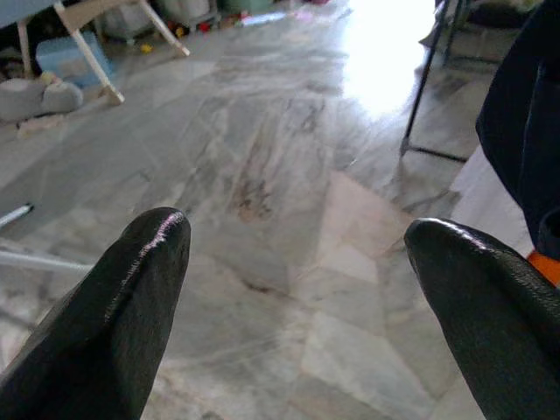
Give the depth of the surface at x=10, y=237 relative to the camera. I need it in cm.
108.8
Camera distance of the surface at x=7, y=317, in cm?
90.7
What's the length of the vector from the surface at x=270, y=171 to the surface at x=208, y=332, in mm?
587
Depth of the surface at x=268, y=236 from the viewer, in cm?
104.8
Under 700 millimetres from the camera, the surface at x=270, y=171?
no
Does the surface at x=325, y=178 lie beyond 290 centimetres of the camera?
no
